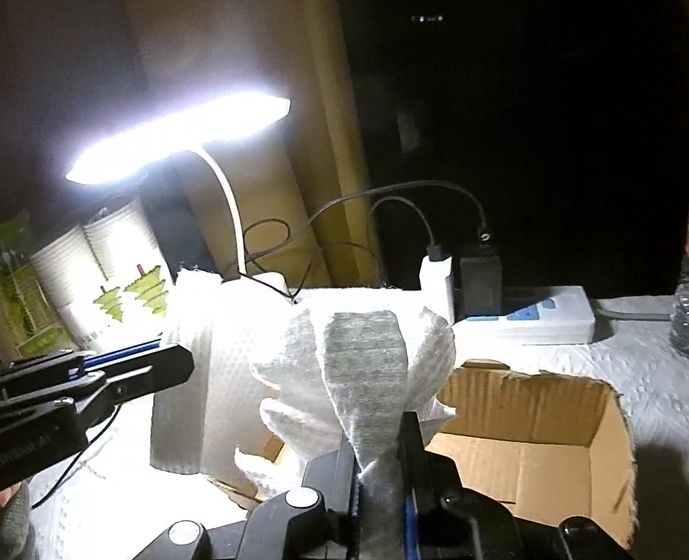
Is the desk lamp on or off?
The lamp is switched on.
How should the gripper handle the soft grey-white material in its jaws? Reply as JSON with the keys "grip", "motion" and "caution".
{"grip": "firm pinch, since the material is soft and won't be crushed", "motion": "lift slowly and keep it clear of the box edges", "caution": "loose folds may snag on the cardboard or the other gripper"}
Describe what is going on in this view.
A black gripper in the foreground is pinching a crumpled grey-white cloth, with an open cardboard box behind it on a table with a white covering. Another black gripper reaches in from the left. A bright lamp, stacked paper cups and some plugged-in adapters are further back.
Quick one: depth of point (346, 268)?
25.3 inches
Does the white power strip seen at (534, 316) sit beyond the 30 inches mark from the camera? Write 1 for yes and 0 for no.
0
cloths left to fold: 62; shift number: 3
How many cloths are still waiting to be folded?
62 cloths
